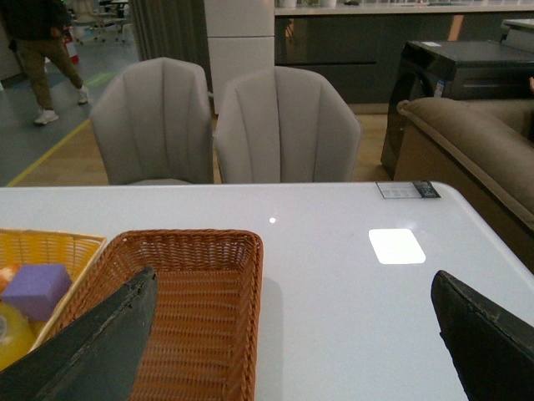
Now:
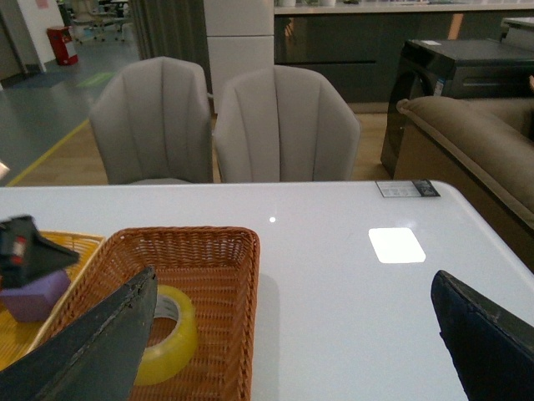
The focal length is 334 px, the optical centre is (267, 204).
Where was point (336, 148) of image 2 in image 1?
[337, 149]
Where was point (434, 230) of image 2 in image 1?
[434, 231]
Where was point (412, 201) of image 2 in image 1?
[413, 202]
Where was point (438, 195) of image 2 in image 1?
[438, 197]
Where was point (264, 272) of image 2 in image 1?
[266, 275]
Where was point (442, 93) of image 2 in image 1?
[443, 95]
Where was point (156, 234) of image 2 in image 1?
[158, 236]
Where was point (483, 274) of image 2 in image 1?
[484, 276]
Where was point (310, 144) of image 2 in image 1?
[311, 145]
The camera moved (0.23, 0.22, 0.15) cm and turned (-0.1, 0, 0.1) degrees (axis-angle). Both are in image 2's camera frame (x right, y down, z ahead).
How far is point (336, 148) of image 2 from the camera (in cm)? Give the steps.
Match in image 1: (337, 149)
Lens distortion: small
With the camera's turn undone = (337, 149) rotated by (0.1, 0, -0.1) degrees = (337, 148)
Disparity in x = 337 - 336 = 1 px, too small to triangulate
Depth by eye ≈ 106.2 cm
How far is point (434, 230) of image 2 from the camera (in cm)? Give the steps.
Match in image 1: (434, 231)
Lens distortion: small
With the camera's turn undone = (434, 231) rotated by (0.1, 0, -0.1) degrees = (434, 230)
Disparity in x = 434 - 434 = 0 px, too small to triangulate
Depth by eye ≈ 68.6 cm
